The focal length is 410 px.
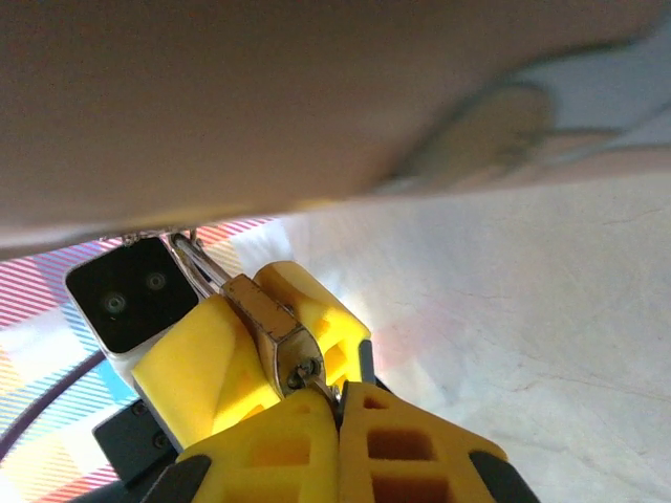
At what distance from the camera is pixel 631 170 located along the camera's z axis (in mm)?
96

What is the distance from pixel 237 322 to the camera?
94 mm

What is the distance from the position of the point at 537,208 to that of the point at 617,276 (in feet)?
0.098

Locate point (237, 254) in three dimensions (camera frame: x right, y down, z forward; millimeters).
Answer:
(-150, 2, 664)

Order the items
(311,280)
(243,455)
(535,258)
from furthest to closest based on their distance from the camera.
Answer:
(535,258), (311,280), (243,455)

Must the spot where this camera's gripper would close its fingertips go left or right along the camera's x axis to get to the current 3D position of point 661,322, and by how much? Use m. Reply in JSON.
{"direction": "right", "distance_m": 0.084}

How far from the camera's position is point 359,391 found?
85 millimetres

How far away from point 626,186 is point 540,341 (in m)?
0.075

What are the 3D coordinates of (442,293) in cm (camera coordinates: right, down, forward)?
(5.8, 2.1, 21.4)

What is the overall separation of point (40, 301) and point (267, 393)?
0.635 m

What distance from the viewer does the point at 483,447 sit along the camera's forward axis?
0.209 feet

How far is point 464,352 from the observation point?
218 mm

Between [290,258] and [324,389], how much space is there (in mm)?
612

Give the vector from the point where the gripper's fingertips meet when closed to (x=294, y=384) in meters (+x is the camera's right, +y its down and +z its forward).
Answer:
(-0.010, -0.005, 0.002)

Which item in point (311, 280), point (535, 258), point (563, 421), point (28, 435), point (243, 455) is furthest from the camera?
point (28, 435)

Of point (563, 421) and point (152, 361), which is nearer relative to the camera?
point (152, 361)

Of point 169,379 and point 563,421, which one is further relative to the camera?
point 563,421

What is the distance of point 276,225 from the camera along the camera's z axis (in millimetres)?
677

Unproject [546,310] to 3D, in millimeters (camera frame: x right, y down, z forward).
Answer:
(76, 20, 144)

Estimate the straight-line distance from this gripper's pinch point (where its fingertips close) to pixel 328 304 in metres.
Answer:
0.026

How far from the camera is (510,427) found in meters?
0.205

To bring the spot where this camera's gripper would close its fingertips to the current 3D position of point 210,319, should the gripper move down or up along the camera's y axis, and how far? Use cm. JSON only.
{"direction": "up", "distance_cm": 2.0}

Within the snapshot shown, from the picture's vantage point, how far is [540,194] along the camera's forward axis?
0.125 meters

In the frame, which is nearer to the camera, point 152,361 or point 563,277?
point 152,361

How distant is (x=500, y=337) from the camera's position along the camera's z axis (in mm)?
179

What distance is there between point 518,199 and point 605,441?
0.299ft

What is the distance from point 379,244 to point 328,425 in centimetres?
20.5
